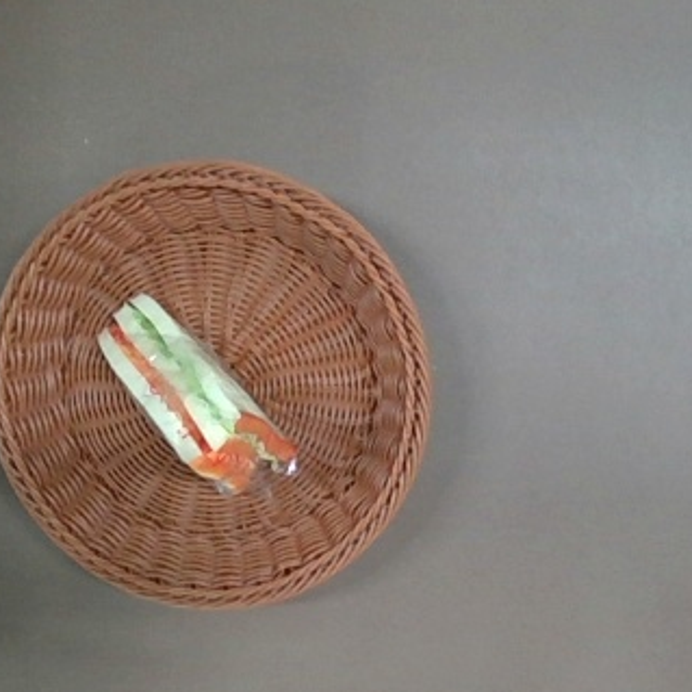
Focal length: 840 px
In actual dimensions, is the sandwich or the basket at pixel (x=343, y=296) shorter in length? Answer in JSON. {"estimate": "sandwich"}
In the wrist camera image, does the basket at pixel (x=343, y=296) need to be moved right or left to be at the sandwich? Answer in JSON. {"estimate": "left"}
